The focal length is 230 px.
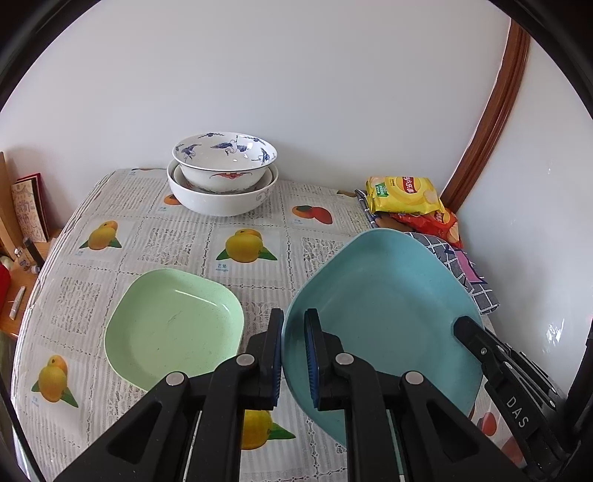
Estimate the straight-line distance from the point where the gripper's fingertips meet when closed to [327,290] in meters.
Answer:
0.028

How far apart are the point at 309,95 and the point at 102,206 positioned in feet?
1.545

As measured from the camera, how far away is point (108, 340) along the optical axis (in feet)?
0.542

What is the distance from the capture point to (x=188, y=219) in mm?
351

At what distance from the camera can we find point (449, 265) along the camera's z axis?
0.403 metres

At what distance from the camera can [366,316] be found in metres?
0.145

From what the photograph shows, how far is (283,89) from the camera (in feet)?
1.223

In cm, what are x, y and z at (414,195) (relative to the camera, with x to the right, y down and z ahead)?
(27.3, -14.1, 44.7)

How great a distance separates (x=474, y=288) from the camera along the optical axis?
1.252 ft

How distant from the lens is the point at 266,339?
0.092 meters

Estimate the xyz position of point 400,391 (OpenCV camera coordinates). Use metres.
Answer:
(0.038, 0.046, 0.063)

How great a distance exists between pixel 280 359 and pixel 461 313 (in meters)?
0.152

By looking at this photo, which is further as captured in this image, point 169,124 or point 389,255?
point 169,124

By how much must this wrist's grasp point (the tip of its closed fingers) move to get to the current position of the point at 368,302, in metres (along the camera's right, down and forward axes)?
(0.053, -0.004, 0.020)

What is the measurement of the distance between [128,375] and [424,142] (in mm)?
760

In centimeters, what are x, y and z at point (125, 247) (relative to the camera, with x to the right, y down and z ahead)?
(-25.4, -1.6, 27.9)

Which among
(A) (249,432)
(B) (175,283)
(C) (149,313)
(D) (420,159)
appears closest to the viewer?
(A) (249,432)

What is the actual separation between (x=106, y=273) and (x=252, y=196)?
0.245 metres

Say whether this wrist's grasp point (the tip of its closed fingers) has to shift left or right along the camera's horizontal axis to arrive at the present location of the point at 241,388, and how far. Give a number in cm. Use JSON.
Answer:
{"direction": "left", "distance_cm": 1.7}

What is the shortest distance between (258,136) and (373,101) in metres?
0.278

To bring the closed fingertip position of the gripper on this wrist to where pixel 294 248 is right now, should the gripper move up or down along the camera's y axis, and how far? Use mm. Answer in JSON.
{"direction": "up", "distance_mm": 49}

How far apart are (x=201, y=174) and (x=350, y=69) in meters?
0.380

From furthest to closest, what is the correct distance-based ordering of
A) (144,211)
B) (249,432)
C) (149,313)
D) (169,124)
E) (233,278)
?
(169,124), (144,211), (233,278), (149,313), (249,432)

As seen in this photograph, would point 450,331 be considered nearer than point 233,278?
Yes

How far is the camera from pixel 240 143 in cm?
41.0

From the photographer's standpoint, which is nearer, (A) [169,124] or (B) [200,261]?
(B) [200,261]

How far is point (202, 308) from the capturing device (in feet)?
0.809
